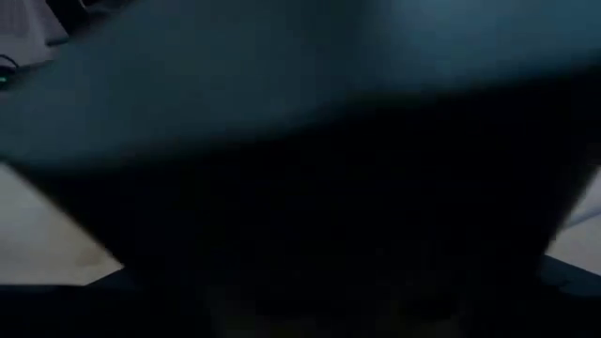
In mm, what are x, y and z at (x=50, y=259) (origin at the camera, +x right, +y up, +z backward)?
(-176, -63, -209)

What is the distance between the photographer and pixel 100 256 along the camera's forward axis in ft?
0.669

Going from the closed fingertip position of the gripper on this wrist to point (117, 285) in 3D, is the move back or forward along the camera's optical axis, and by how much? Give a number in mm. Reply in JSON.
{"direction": "back", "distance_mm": 53}

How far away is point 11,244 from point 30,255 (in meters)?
0.029

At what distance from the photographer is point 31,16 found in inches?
59.65

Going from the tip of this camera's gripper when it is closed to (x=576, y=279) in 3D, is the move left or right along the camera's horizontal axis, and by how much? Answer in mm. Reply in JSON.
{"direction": "right", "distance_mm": 43}

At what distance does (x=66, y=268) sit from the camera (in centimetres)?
20.1

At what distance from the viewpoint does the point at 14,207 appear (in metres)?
0.264

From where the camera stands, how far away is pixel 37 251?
0.218m

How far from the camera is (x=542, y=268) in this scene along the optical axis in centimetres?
6.3

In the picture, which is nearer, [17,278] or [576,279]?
[576,279]

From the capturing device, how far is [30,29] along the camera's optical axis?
1552 mm

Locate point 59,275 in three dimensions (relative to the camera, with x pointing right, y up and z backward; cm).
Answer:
(-16.0, -7.0, -19.7)

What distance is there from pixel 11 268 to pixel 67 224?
0.040 meters

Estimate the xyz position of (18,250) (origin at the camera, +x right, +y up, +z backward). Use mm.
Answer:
(-211, -60, -223)

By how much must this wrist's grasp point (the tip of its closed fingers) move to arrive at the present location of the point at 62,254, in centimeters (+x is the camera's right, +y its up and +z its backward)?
(-18.0, -4.2, -10.2)

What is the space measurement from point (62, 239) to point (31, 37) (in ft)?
6.494

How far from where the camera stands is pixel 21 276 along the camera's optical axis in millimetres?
203

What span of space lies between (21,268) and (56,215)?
0.048m

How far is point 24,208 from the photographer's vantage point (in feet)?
0.855

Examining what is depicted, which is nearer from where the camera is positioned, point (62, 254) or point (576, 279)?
point (576, 279)

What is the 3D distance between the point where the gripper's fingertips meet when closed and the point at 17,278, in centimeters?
22.9

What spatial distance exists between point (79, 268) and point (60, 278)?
0.039ft
